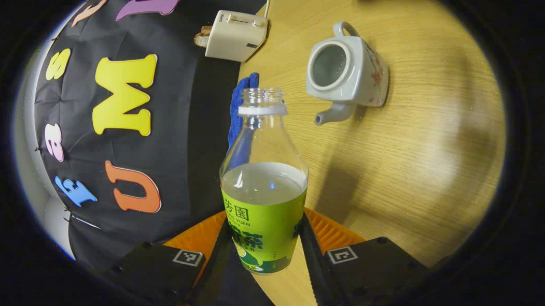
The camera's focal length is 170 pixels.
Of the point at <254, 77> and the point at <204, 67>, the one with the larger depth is the point at <204, 67>.
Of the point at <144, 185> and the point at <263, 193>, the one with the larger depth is the point at <144, 185>.
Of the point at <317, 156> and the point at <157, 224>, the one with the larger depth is the point at <157, 224>.
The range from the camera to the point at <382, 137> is 5.0in.
